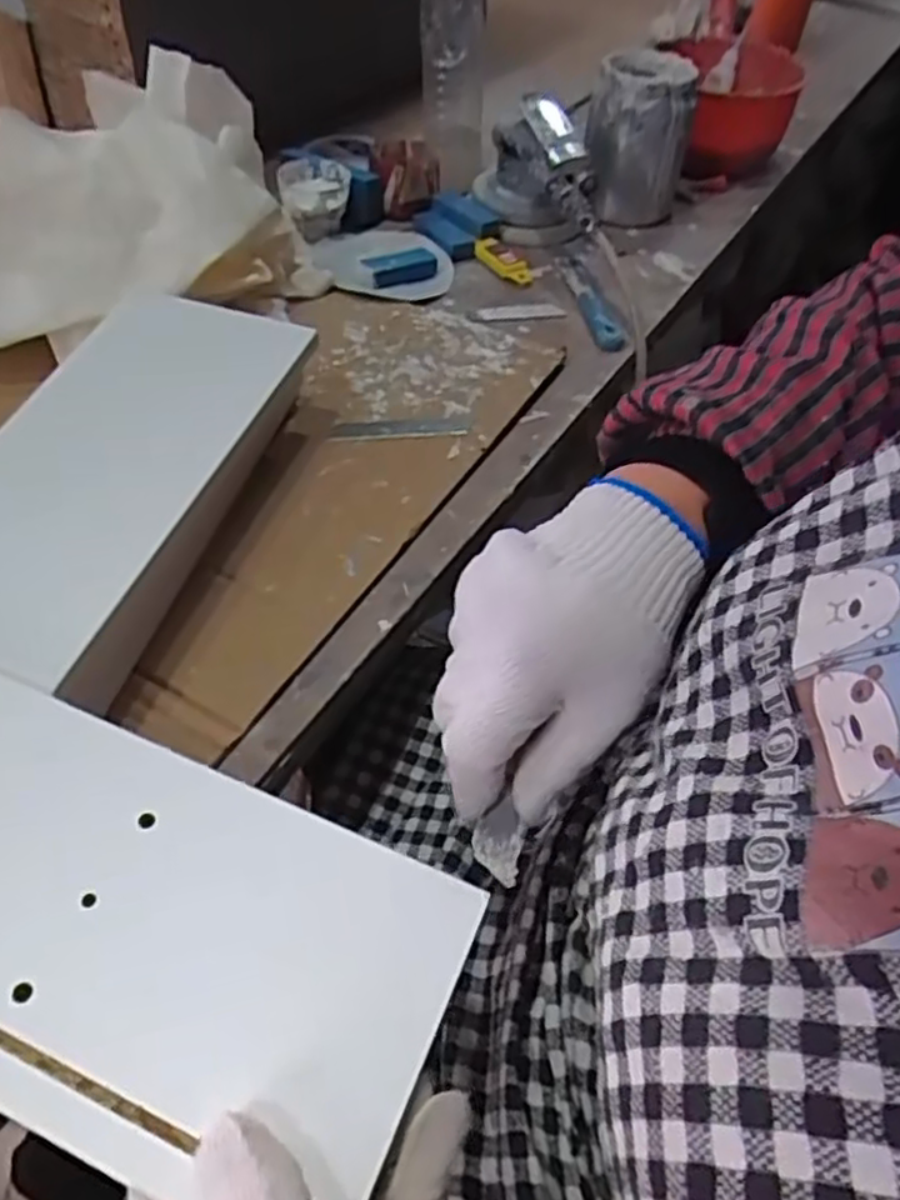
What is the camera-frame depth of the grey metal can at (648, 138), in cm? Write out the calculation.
Opposite edges: (652, 47), (614, 226)
Physical span across the line of sight ≈ 16.7 cm
Span in the image = √((652 − 614)² + (226 − 47)²) = 183 px
Focal length ≈ 830 px
Depth = focal length × physical span / span in the image = 830 × 16.7 / 183 = 75.7 cm
